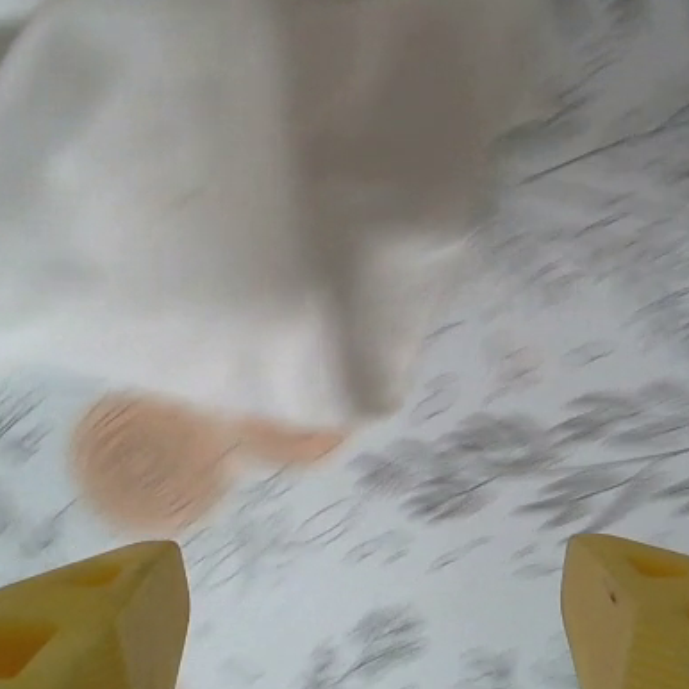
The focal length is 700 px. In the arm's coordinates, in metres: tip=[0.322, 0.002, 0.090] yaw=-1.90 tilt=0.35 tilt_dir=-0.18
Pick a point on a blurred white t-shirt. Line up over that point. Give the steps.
Blurred white t-shirt: pixel (41, 145)
Going straight down, the gripper lands at: (389, 420)
Error right in the picture ≈ -0.084 m
Error up in the picture ≈ 0.069 m
Picture right, in the arm's axes = (cos(yaw), sin(yaw)) = (cos(-1.90), sin(-1.90)) = (-0.323, -0.946)
Picture up, in the arm's axes = (-sin(yaw), cos(yaw)) = (0.946, -0.323)
Move = error right × picture right + error up × picture up = -0.084 × (-0.323, -0.946) + 0.069 × (0.946, -0.323) = (0.092, 0.057) m
Target = tip + move = (0.322, 0.002) + (0.092, 0.057) = (0.414, 0.059) m
Distance to move = √(0.092² + 0.057²) = 0.108 m
Lined up before the move (within 0.02 m)? 0.108 ≥ 0.02, so no
